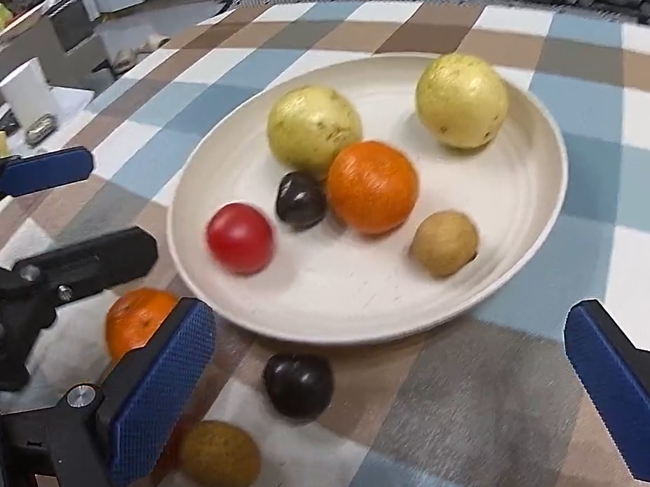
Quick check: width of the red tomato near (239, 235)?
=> 0.033 m
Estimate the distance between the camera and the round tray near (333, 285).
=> 0.184 m
